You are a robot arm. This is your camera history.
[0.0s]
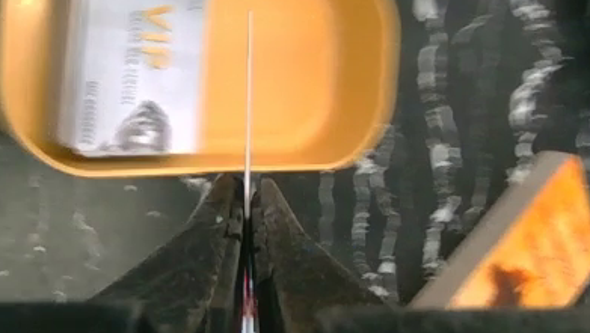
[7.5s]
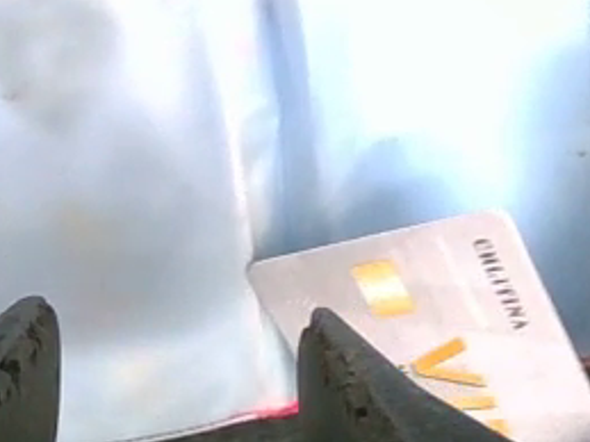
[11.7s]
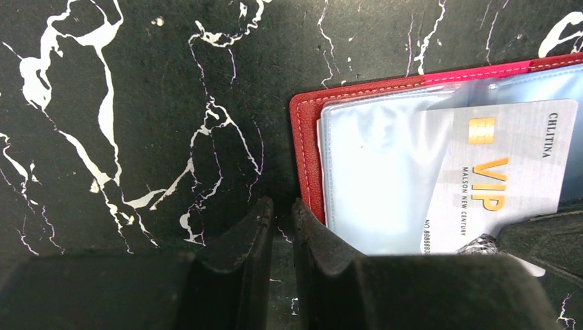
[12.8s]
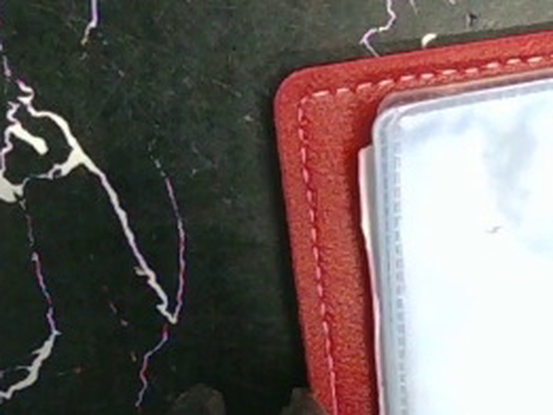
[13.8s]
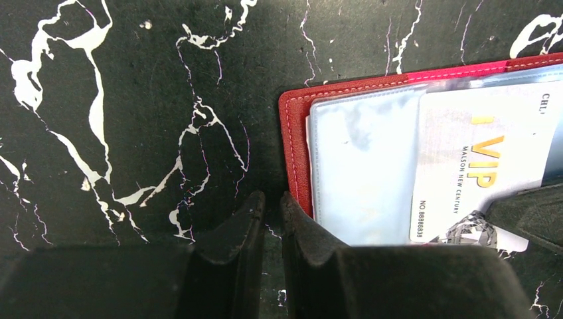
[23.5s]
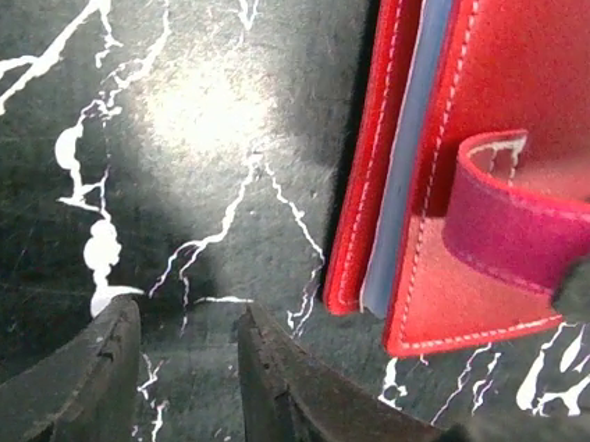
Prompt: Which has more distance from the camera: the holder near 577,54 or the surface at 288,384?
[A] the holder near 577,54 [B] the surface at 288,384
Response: A

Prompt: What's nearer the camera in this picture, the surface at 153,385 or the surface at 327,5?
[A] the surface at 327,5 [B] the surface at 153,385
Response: A

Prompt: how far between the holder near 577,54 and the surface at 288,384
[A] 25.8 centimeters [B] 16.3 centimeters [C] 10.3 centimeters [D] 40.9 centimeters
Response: C

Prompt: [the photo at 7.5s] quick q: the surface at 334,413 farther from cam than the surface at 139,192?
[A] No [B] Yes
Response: A

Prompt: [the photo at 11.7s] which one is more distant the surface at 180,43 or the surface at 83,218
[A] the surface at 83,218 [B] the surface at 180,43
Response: A

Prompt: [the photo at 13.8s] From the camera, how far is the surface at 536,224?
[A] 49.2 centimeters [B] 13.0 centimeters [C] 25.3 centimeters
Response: B

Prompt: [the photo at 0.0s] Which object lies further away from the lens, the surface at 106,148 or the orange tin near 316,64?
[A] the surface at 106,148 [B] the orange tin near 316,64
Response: B

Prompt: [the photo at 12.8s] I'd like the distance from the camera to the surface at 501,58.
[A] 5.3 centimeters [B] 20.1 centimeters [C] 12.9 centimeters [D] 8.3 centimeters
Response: C

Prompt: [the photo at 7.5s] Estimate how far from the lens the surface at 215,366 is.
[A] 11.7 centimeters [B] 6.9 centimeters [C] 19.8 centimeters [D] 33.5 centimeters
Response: C

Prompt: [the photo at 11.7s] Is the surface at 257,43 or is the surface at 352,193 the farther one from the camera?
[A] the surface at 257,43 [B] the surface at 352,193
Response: B

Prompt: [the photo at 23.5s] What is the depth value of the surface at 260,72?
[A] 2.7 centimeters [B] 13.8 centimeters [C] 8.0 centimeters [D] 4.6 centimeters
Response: B

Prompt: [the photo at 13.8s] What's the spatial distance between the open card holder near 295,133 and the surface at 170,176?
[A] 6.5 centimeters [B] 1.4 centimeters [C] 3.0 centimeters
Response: A

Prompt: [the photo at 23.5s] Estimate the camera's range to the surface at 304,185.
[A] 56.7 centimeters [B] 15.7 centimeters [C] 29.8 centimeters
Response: B

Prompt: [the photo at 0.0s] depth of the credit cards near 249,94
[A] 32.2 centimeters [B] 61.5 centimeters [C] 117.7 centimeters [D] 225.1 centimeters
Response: A

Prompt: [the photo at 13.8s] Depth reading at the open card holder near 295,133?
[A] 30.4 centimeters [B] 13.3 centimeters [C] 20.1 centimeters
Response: B

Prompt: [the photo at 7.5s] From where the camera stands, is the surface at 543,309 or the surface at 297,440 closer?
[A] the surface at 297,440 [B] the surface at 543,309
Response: B

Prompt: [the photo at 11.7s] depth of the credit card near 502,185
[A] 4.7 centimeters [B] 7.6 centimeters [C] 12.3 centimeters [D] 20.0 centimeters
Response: C

